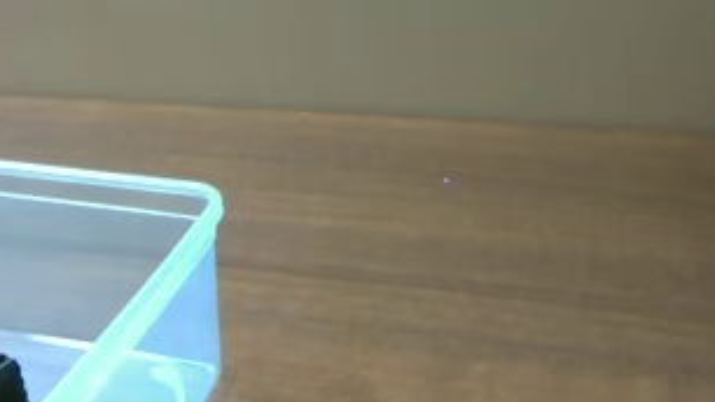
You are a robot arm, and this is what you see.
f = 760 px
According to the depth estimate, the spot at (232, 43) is sixty-five centimetres from the camera.
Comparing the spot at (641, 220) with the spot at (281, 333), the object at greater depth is the spot at (641, 220).
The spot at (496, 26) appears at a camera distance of fifty-nine centimetres.
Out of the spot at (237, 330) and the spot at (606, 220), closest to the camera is the spot at (237, 330).
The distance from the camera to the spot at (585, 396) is thirty-six centimetres.
